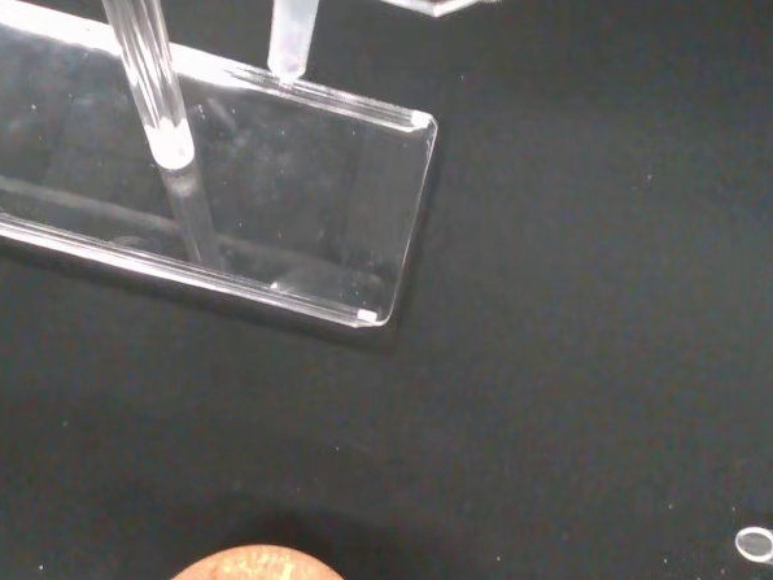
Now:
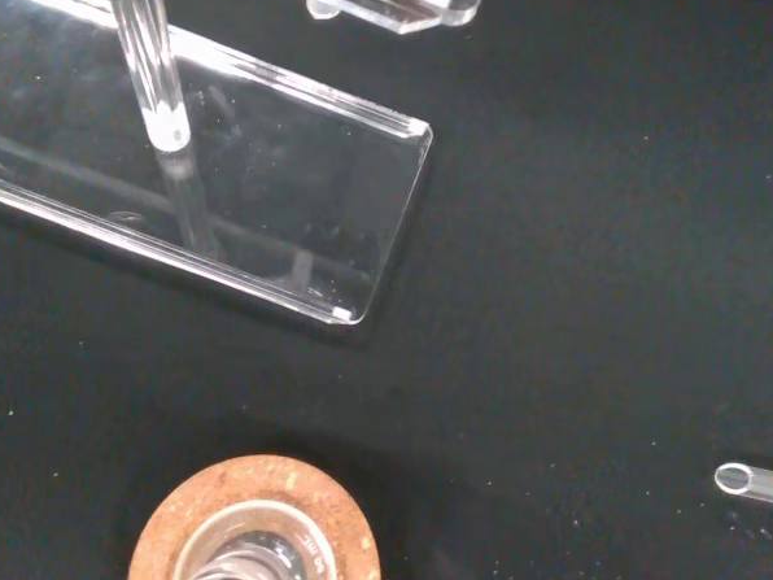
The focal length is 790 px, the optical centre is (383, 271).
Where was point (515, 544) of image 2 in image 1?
out of view
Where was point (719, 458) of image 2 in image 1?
[738, 519]
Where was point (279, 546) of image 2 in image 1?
out of view
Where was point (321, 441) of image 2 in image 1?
[319, 519]
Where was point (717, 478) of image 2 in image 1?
[738, 543]
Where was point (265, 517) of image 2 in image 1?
out of view
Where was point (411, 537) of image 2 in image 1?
out of view
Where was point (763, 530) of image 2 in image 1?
out of view
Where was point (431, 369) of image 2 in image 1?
[433, 434]
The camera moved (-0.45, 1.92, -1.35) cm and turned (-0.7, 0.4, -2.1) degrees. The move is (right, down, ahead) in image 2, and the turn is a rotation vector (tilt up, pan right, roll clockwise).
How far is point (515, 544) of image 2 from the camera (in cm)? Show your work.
Match in image 1: out of view, so can't triangulate
Depth by eye ≈ 28.8 cm
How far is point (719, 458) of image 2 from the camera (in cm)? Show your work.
Match in image 1: (738, 519)
Lens distortion: small
With the camera's turn undone = (738, 519) rotated by (0.7, -0.4, 2.1) degrees = (721, 520)
Parallax in y = 520 − 458 = 62 px
Pixels from centre = 520 − 271 = 249 px
Depth = (focal length × move down − pixels from centre × move ahead) / parallax = (790 × 1.92 − 249 × (-1.35)) / 62 = (1516.8 − (-336.15)) / 62 = 1852.95 / 62 = 29.9 cm
